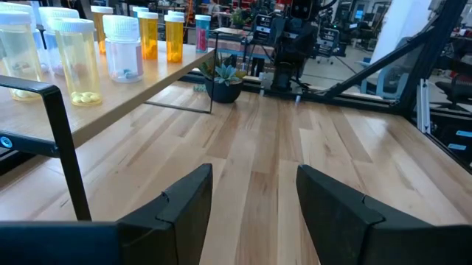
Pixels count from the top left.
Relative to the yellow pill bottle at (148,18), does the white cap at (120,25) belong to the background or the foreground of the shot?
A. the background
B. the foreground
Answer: B.
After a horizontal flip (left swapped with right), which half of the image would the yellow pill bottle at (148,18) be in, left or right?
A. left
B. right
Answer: B.
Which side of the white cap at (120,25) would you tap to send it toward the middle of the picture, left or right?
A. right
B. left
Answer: B.
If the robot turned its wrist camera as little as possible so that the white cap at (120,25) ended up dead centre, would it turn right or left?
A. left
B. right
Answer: A.
